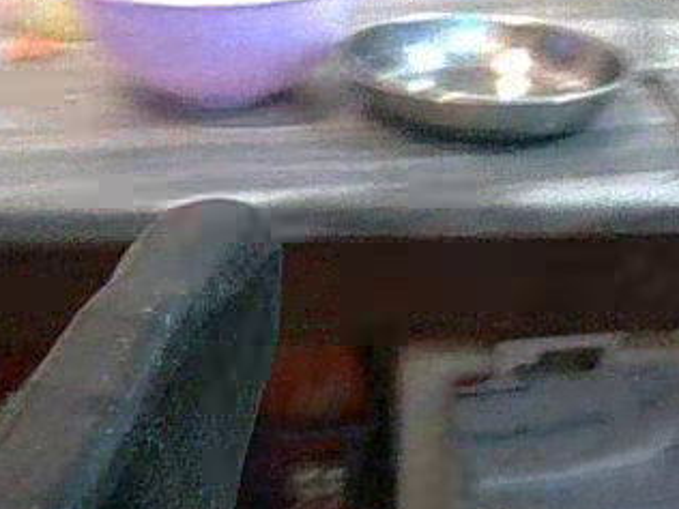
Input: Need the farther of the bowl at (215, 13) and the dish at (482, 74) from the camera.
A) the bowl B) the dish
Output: B) the dish
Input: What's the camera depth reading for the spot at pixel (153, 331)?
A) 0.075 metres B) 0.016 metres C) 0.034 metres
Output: A) 0.075 metres
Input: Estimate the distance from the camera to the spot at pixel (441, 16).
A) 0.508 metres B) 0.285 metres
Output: A) 0.508 metres
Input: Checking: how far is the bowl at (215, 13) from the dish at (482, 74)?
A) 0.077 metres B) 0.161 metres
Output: B) 0.161 metres
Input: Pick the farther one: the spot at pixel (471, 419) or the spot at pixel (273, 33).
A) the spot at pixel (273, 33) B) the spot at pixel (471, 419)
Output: B) the spot at pixel (471, 419)
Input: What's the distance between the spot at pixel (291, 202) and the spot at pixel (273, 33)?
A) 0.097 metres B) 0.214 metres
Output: A) 0.097 metres
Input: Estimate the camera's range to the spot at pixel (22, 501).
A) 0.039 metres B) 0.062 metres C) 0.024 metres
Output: B) 0.062 metres
